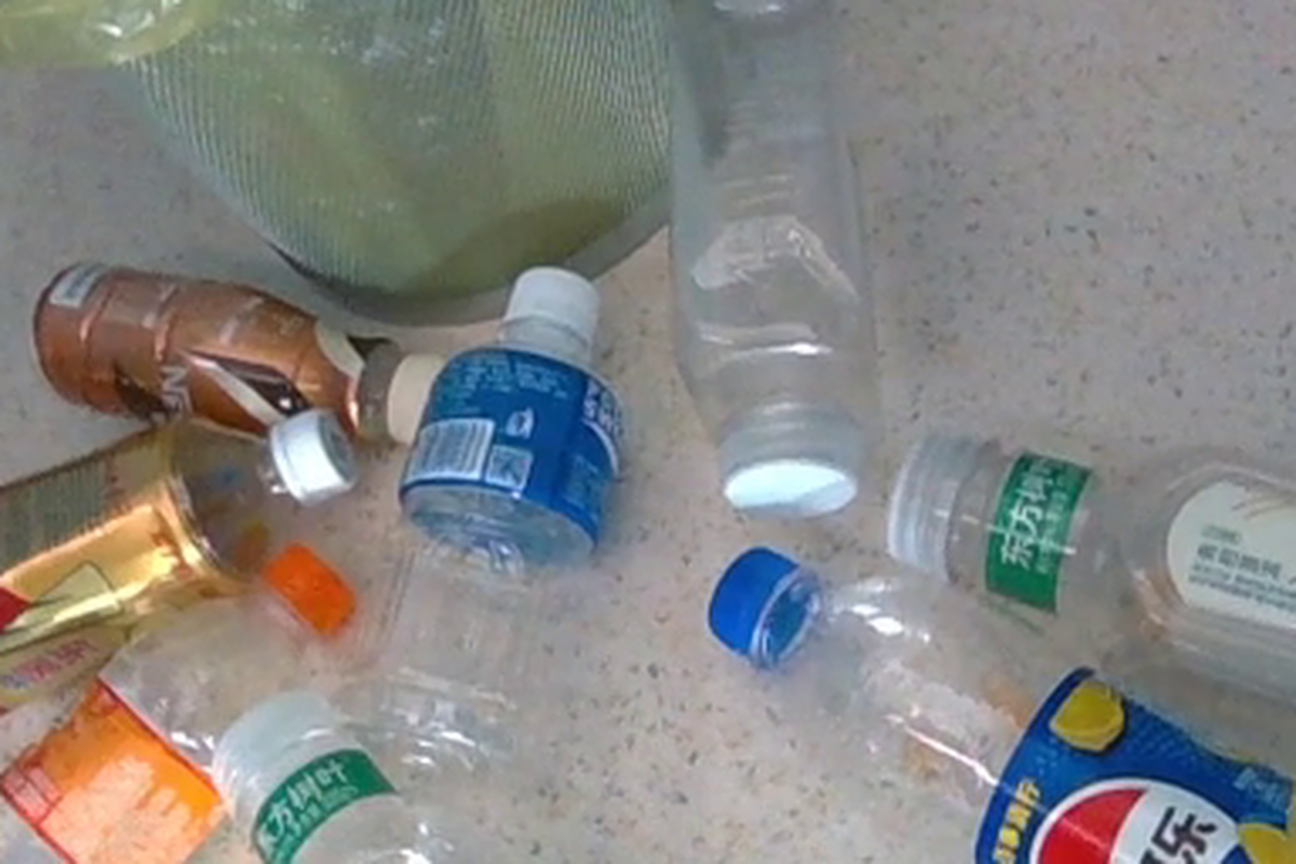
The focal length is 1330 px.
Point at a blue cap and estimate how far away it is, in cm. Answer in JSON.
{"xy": [764, 599], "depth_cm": 36.0}
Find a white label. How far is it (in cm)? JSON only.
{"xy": [1253, 555], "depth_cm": 30.5}
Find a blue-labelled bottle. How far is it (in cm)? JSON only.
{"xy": [1132, 835], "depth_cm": 28.3}
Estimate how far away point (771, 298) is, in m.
0.362
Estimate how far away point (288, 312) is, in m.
0.479
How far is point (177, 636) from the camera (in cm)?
41.5
